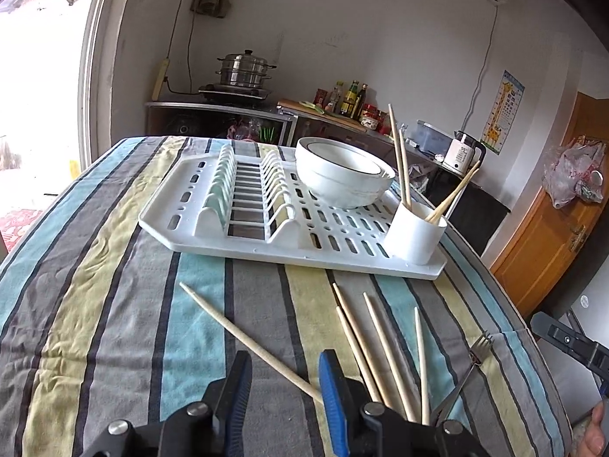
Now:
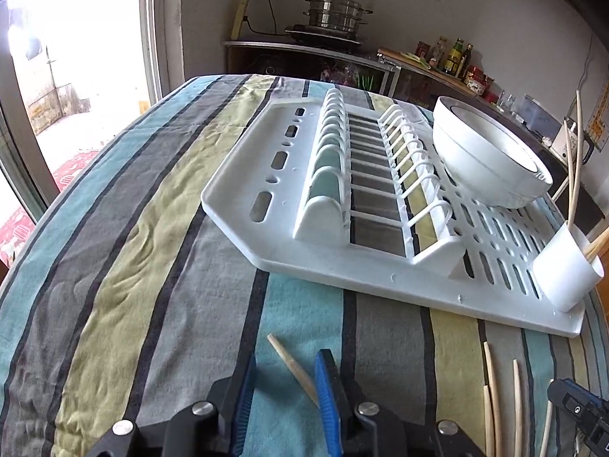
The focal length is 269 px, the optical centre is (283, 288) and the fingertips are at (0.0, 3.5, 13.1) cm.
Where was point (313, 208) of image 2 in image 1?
[201, 215]
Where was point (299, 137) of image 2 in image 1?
[199, 181]
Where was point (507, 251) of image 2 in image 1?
[357, 233]
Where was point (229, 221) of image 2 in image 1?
[155, 228]
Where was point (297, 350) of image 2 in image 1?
[198, 290]
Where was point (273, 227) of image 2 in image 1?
[181, 232]
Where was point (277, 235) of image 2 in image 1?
[184, 235]
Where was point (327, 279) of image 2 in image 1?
[211, 251]
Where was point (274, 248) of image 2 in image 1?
[182, 241]
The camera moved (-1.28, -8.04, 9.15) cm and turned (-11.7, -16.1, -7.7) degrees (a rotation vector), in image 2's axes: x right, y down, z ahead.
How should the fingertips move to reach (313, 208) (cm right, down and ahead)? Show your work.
Same point in image 1: (201, 215)
Lens distortion: too large to triangulate
Estimated depth ≈ 13.6 cm
Right of the camera ≈ 1.6 cm
Down from the camera ≈ -4.2 cm
From the fingertips = (right, down, depth) - fingertips = (1.6, -4.2, 13.6) - (0.0, 3.5, 13.1) = (1.6, -7.7, 0.5) cm
Would the fingertips close on that exact spot? no
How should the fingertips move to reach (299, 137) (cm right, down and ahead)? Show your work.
Same point in image 1: (199, 181)
Lens distortion: too large to triangulate
Estimated depth ≈ 23.0 cm
Right of the camera ≈ 1.5 cm
Down from the camera ≈ -14.7 cm
From the fingertips = (right, down, depth) - fingertips = (1.5, -14.7, 23.0) - (0.0, 3.5, 13.1) = (1.5, -18.2, 9.9) cm
Would the fingertips close on that exact spot? no
